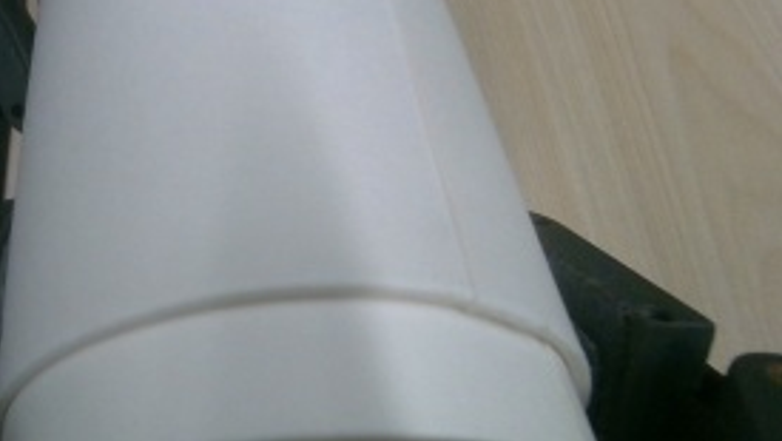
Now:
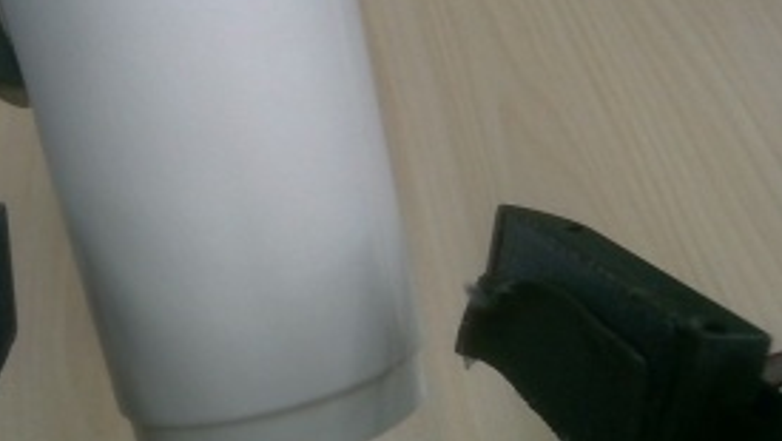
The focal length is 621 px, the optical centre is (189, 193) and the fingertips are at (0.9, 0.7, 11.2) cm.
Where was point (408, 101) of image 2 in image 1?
[545, 54]
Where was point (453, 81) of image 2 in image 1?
[604, 25]
